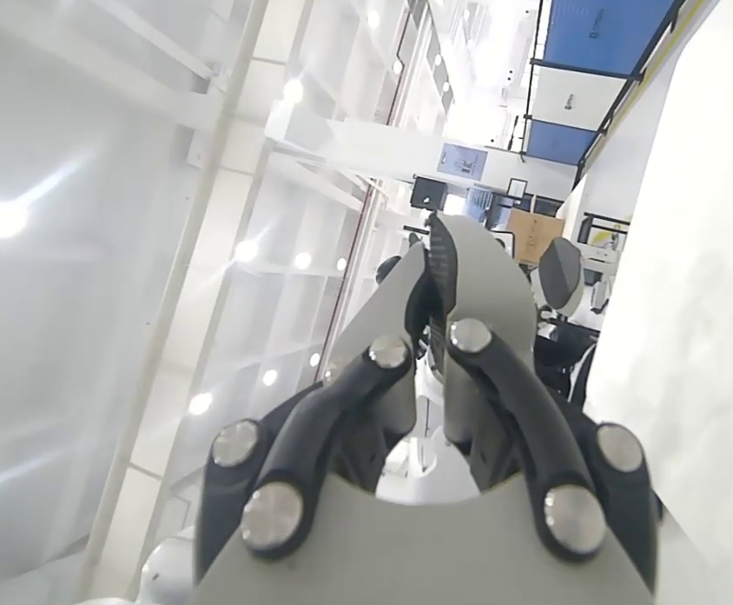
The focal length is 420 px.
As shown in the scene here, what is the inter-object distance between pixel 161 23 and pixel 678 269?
604.7cm

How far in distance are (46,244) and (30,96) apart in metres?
1.458

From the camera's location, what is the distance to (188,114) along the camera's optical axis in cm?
524.6

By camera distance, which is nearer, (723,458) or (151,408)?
(723,458)

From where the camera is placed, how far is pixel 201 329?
18.365 feet

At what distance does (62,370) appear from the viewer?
5.191 meters

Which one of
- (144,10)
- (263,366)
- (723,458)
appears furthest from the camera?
(263,366)

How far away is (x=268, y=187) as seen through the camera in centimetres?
590.8

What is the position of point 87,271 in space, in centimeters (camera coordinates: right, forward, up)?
(-303.6, 503.2, 42.2)

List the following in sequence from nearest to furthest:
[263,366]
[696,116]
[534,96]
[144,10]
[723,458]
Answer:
[723,458] → [696,116] → [534,96] → [144,10] → [263,366]

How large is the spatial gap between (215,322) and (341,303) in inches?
108.42

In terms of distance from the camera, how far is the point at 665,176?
45.3 centimetres

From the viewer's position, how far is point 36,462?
533.0 centimetres

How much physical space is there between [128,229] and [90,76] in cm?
169.2

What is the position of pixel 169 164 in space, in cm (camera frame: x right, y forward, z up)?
(-241.6, 531.9, 182.3)

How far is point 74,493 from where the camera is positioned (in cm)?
581.1

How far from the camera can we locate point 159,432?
5.763m

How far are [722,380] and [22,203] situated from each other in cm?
554.1

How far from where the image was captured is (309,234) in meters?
6.964

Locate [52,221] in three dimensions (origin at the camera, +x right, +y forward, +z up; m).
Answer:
(-3.158, 4.623, 0.910)

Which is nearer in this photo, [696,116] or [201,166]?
[696,116]

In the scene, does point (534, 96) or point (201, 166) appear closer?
point (534, 96)

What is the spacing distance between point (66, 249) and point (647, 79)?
19.495 ft
